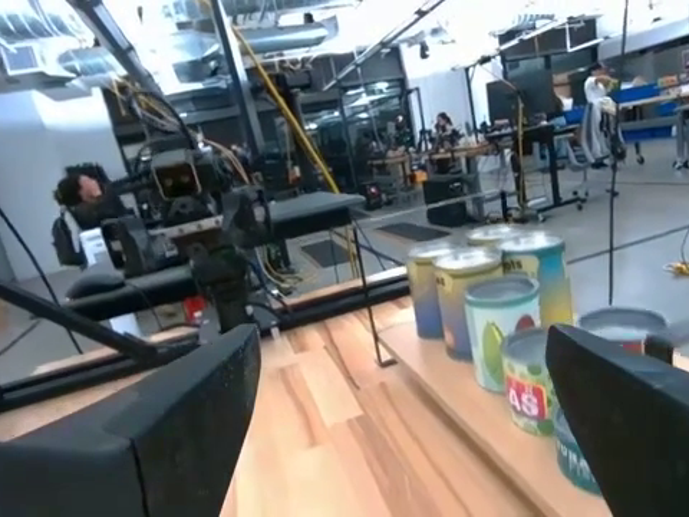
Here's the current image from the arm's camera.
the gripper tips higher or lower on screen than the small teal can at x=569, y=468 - higher
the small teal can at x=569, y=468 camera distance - 28.5 centimetres
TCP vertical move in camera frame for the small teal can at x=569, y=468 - down
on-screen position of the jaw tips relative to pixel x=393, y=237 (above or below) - below
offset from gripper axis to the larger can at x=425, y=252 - 5.3 centimetres right and 11.5 centimetres down
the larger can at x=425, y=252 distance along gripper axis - 38.7 centimetres
